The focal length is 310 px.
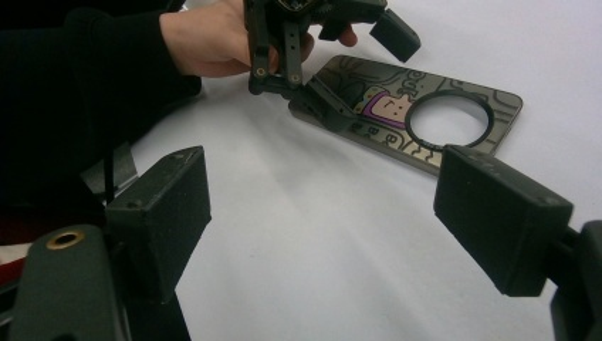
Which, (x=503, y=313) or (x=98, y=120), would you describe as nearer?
(x=503, y=313)

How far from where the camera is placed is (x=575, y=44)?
0.229 m

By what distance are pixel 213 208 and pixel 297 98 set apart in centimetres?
11.0

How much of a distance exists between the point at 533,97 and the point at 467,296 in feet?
0.491

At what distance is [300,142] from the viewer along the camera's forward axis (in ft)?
0.850

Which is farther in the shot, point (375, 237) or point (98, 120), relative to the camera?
point (98, 120)

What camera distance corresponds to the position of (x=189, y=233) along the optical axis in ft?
0.297

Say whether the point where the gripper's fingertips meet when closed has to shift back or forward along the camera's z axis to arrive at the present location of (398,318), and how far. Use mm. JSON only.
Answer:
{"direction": "forward", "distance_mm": 49}

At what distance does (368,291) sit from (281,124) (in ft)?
0.533

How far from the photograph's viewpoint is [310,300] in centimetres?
18.1

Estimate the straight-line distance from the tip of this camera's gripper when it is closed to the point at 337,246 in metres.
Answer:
0.095

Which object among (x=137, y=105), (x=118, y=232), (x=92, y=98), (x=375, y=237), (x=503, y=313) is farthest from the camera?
(x=137, y=105)

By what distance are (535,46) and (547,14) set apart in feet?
0.135

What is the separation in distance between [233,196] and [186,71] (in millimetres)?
136

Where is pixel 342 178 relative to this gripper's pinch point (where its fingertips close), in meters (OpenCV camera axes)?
(0.022, -0.001, 0.112)

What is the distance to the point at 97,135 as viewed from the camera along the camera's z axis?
29.5 centimetres

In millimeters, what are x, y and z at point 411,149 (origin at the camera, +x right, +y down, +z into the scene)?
(74, -14, 206)

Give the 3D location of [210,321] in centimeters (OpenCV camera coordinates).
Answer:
(-5.6, 9.5, 19.3)

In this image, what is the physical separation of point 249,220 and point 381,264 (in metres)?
0.100

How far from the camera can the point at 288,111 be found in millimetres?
287

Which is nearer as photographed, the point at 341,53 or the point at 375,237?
the point at 375,237

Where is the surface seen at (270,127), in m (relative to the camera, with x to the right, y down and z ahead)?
(-0.027, -0.039, 0.282)

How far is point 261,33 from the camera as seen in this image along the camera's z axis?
19.8cm

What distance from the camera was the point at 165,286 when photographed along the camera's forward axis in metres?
0.076

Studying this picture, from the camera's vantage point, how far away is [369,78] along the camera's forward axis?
0.259m

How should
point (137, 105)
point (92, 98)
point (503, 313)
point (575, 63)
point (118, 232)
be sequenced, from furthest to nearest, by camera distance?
1. point (137, 105)
2. point (92, 98)
3. point (575, 63)
4. point (503, 313)
5. point (118, 232)

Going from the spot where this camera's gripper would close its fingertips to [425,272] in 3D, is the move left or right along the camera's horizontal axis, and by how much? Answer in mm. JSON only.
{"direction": "right", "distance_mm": 60}
